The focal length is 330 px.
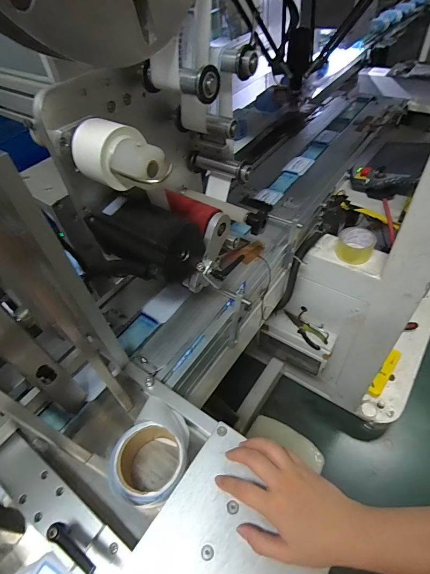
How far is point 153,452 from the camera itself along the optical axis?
1.528ft

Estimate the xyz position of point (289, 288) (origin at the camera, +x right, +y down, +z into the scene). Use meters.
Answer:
(0.192, 0.005, 0.836)

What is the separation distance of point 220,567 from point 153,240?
38.0cm

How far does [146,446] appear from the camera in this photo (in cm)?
47.0

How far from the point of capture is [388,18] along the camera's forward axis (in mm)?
1938

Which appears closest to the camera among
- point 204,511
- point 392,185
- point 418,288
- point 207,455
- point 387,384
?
point 204,511

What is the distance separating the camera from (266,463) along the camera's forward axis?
369 mm

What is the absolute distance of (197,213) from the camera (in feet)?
1.717

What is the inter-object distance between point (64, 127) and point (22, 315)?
0.858ft

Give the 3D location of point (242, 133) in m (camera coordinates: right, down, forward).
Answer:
(0.097, -0.539, 1.141)

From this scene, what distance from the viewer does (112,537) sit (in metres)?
0.375

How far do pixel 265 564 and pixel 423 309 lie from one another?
55.83 inches

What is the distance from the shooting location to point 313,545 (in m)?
0.319

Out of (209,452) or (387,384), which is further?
(387,384)

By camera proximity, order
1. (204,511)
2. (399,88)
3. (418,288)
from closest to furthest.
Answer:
(204,511) < (418,288) < (399,88)

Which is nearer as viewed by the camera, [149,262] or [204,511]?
[204,511]

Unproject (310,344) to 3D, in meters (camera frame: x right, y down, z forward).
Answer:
(0.284, 0.172, 0.970)

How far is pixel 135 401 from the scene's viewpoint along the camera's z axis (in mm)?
528

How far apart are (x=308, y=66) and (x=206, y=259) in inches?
36.42

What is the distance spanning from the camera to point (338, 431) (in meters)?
1.315

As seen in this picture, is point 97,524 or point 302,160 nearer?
point 97,524

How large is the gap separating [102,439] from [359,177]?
34.19 inches

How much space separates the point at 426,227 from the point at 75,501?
28.36 inches
